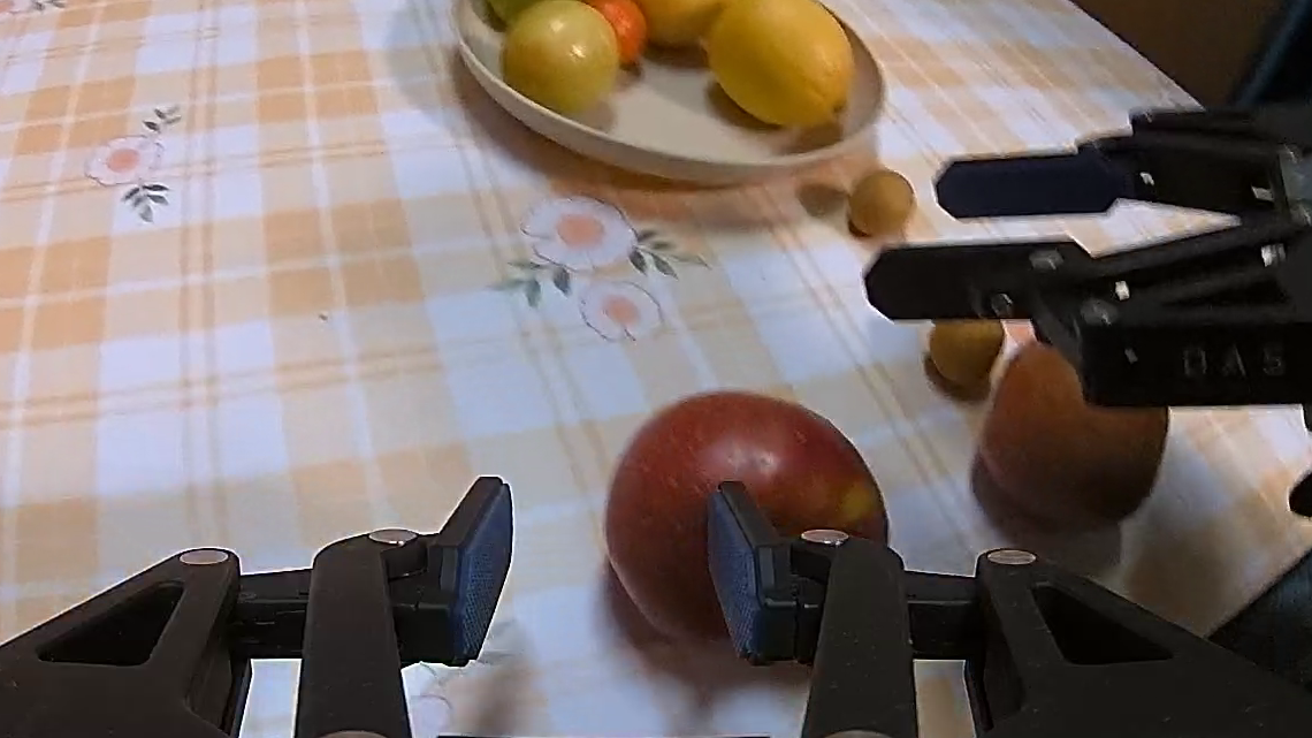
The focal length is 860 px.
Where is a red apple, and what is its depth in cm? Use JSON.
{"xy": [810, 480], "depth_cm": 16.3}
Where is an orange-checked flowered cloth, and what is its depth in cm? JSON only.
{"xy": [114, 246], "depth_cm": 25.7}
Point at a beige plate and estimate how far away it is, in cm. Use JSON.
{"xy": [664, 121], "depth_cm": 34.9}
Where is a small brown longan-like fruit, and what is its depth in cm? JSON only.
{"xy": [882, 205], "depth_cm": 31.3}
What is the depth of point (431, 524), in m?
0.214
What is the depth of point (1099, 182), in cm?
20.9
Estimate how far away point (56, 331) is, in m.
0.230
